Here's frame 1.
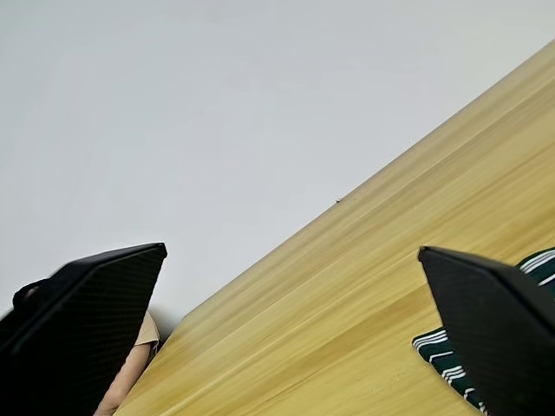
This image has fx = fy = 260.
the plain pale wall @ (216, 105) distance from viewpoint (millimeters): 681
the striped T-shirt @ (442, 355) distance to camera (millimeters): 214
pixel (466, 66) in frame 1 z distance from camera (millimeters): 610
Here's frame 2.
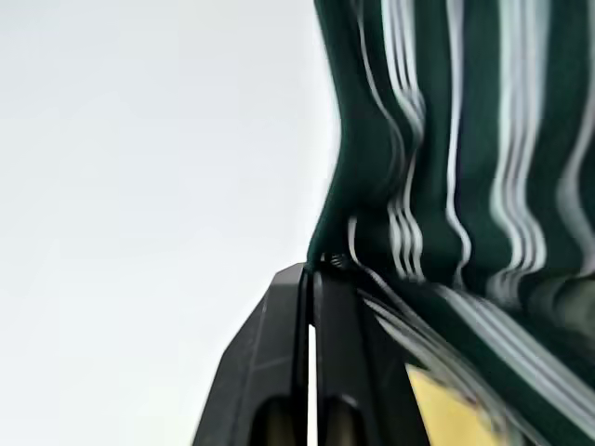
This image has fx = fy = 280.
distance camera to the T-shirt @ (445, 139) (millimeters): 138
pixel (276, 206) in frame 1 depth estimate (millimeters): 758
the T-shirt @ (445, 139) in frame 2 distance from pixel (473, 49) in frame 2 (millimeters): 41
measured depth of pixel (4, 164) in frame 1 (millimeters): 756
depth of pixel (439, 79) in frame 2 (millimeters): 136
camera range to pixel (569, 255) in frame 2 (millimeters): 133
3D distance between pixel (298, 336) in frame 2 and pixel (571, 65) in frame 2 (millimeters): 164
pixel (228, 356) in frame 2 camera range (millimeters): 62
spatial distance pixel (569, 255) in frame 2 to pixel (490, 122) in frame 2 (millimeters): 74
